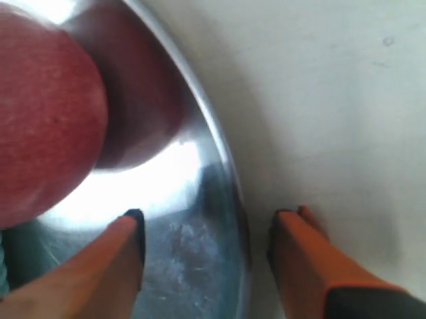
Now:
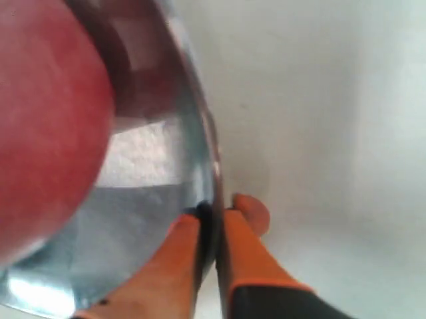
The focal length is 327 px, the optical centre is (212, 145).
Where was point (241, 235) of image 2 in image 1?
on the gripper
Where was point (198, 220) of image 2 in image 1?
on the gripper
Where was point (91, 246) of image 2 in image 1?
out of view
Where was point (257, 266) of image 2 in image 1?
on the gripper
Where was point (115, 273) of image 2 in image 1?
out of view
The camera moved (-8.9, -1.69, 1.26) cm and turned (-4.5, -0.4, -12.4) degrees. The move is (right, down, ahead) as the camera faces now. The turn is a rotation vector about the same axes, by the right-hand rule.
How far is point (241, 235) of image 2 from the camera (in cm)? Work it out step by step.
Match in image 1: it moves with the camera, so can't triangulate
Estimated depth ~ 9.5 cm
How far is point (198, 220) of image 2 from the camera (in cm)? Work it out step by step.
Match in image 1: it moves with the camera, so can't triangulate
Estimated depth ~ 10.6 cm
